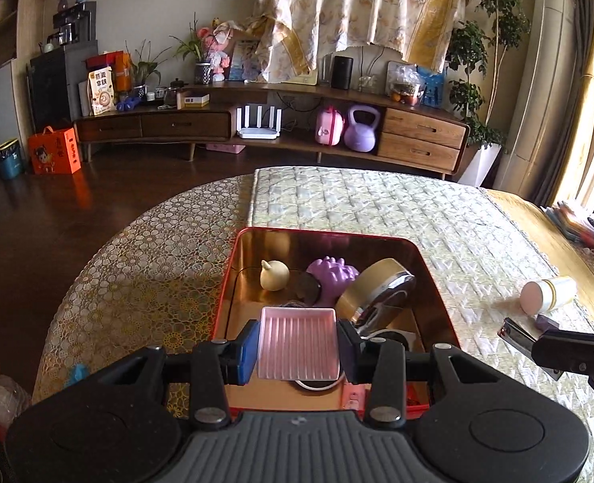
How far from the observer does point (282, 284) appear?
0.288 m

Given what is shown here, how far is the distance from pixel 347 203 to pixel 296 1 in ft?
5.102

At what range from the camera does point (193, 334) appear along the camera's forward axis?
0.260m

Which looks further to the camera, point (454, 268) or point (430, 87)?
point (430, 87)

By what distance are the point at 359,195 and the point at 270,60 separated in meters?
1.433

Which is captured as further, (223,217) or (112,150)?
(112,150)

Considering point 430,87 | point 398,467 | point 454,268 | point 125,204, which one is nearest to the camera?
point 398,467

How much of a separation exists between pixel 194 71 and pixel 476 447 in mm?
1913

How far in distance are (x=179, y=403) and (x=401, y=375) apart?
0.199 metres

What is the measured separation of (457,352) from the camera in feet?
0.278

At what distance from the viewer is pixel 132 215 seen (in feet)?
4.149

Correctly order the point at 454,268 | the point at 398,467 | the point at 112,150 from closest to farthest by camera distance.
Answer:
1. the point at 398,467
2. the point at 454,268
3. the point at 112,150

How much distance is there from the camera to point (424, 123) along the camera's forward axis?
1476mm

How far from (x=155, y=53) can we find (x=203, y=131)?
763mm

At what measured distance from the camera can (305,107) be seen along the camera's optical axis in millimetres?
1789

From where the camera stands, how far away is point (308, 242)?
300 mm

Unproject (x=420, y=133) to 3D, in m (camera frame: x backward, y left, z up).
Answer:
(-1.509, -0.693, 0.613)

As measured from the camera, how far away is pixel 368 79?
5.476 feet

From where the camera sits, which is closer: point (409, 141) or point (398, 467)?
point (398, 467)

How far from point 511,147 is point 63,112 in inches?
118.49

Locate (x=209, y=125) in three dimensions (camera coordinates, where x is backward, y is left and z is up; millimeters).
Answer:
(-1573, 497, 668)

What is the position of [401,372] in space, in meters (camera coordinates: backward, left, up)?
(-0.078, -0.030, -0.038)

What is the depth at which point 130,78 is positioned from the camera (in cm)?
163.4
